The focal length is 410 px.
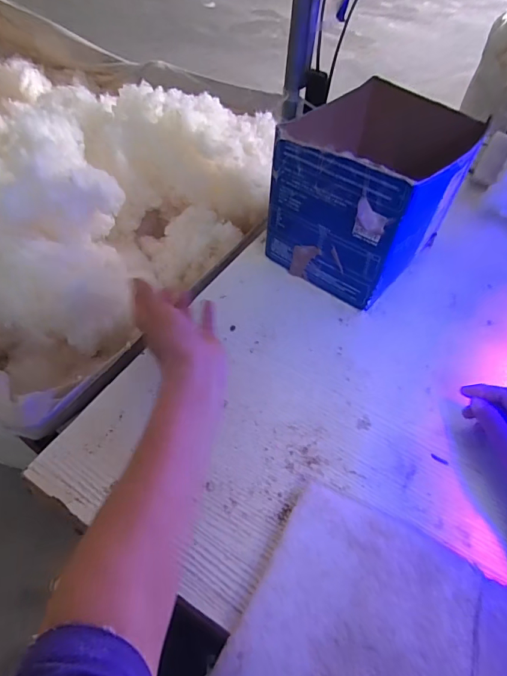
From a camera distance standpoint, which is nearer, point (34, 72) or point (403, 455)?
point (403, 455)

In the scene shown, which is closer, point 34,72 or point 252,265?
point 252,265

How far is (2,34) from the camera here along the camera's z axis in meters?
1.110

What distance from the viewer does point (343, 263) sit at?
1.680 ft

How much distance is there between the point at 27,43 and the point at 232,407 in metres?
1.257

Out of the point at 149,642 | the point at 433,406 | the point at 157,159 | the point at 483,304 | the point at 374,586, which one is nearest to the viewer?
the point at 149,642

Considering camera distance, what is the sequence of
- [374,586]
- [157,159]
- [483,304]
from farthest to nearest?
[157,159]
[483,304]
[374,586]

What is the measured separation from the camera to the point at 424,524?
37.2 centimetres

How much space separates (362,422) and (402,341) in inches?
5.44

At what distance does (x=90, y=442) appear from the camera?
0.413 meters

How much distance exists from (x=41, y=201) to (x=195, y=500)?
496 mm

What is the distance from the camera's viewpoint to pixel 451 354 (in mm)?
510

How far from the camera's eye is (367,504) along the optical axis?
38.3 cm

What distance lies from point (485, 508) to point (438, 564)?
0.264ft

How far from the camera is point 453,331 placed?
1.771 ft

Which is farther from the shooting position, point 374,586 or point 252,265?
point 252,265

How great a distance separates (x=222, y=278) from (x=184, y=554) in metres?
0.352

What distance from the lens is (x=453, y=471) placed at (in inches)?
16.06

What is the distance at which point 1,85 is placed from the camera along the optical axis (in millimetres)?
1108

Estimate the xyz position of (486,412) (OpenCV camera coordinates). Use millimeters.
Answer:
(228, 73, 405)

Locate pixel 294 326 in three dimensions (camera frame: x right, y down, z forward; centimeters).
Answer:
(5.2, -1.4, 52.0)

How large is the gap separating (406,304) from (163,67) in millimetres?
1029

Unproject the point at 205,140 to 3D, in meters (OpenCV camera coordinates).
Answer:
(-0.091, -0.372, 0.780)
